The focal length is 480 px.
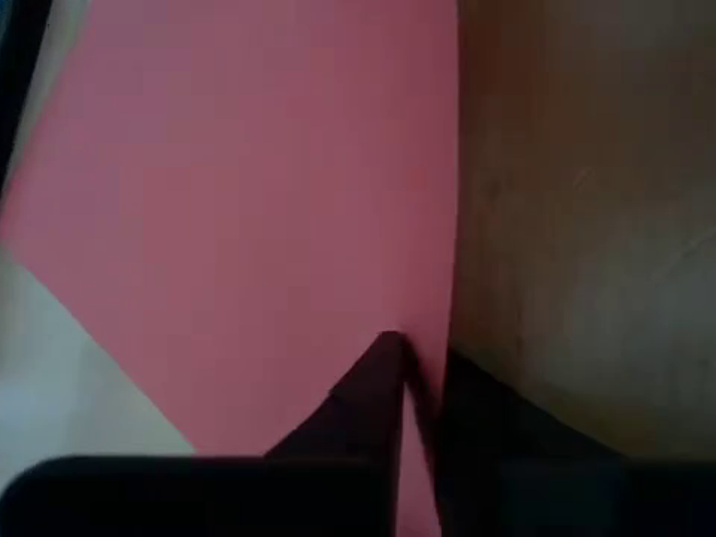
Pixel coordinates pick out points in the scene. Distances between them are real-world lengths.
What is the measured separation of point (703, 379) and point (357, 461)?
8.1cm

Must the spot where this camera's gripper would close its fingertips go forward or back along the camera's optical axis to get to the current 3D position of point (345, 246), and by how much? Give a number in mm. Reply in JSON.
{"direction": "forward", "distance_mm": 27}

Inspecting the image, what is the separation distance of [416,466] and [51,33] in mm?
324

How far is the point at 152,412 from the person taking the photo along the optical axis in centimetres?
16.4

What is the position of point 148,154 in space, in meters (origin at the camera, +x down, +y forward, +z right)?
(-0.047, 0.199, -0.086)

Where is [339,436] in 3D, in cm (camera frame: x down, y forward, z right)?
(2.1, 6.1, -0.2)

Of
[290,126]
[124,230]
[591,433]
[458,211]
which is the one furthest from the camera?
[124,230]

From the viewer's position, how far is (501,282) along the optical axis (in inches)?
4.32

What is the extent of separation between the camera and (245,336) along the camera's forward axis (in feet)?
0.489

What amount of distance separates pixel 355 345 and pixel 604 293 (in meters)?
0.061

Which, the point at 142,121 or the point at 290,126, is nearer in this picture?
the point at 290,126

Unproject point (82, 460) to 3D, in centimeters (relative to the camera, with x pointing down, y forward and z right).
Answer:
(1.4, 3.4, -2.0)

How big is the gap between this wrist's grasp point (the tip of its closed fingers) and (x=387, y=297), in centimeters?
2.1

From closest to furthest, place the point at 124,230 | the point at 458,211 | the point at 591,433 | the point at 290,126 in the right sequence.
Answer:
the point at 591,433, the point at 458,211, the point at 290,126, the point at 124,230

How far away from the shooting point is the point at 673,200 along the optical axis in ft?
0.311

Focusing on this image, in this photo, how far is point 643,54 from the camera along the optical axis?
0.104m

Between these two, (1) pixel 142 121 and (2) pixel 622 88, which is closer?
(2) pixel 622 88

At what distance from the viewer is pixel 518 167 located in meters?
0.114

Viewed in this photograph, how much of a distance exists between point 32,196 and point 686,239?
284 millimetres

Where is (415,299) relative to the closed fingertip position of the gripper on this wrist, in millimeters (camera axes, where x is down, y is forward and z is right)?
(-13, 12, 3)

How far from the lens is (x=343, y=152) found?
5.64 inches

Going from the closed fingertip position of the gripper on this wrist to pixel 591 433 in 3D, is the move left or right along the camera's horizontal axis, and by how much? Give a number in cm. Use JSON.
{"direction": "right", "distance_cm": 3.5}

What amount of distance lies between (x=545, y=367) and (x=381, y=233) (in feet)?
0.177

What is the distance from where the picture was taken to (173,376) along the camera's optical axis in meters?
0.162

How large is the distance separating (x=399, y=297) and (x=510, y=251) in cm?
3.0

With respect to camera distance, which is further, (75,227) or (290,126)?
(75,227)

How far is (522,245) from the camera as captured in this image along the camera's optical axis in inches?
4.30
